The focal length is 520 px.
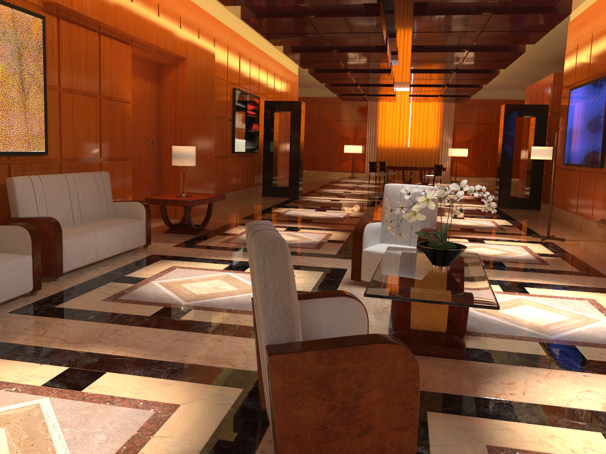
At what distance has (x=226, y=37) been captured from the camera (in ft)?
36.5

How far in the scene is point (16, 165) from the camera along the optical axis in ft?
17.3

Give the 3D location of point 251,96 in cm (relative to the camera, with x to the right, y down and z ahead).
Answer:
(-126, -270, 1287)

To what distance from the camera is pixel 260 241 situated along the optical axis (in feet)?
6.23

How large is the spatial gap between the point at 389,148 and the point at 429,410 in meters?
22.3

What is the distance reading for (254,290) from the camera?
2.17 meters

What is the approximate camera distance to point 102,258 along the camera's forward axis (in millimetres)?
5515

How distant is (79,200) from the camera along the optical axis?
5.76 m

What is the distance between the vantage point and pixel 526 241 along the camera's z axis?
7934mm

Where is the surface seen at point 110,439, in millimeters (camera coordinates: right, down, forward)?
(-840, 1019, 2287)

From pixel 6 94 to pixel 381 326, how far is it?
4111 millimetres

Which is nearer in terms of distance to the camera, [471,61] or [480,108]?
[471,61]

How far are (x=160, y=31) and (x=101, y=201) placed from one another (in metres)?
3.05

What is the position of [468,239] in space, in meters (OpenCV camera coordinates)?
(2.51, 0.51, 7.92)

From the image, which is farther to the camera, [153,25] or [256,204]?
[256,204]

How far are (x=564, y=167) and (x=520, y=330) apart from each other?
7566 mm

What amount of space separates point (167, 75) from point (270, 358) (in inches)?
311

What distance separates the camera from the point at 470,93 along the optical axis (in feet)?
56.5

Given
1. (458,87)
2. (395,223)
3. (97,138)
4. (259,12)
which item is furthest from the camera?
(458,87)

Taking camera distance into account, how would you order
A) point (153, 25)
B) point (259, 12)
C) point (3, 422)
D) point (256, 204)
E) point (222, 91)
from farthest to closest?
point (256, 204) → point (222, 91) → point (259, 12) → point (153, 25) → point (3, 422)

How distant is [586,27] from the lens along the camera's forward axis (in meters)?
9.52

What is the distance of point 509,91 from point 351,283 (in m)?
20.9
